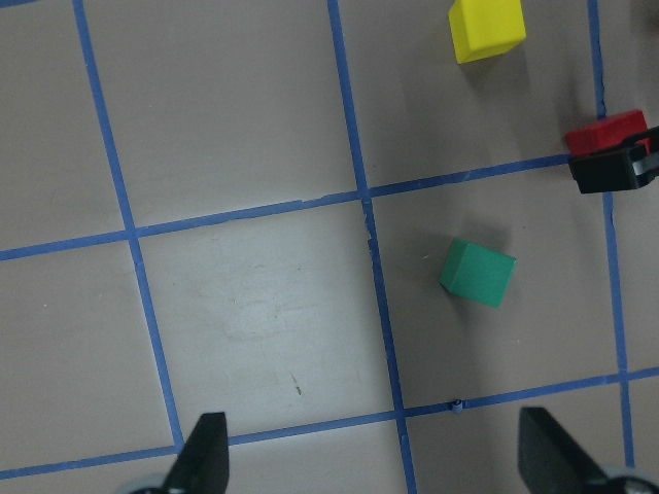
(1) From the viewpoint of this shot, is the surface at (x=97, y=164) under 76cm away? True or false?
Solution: true
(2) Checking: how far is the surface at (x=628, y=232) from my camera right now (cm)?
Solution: 49.2cm from the camera.
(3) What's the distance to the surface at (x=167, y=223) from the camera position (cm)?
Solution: Roughly 48.6cm from the viewpoint.
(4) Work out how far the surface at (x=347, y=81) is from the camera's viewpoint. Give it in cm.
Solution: Maybe 45.8cm.
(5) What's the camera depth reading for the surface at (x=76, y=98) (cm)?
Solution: Approximately 45.9cm.
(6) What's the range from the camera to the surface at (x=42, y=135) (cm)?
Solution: Depth: 46.6cm.
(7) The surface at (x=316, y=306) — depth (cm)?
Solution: Estimated at 50.5cm.
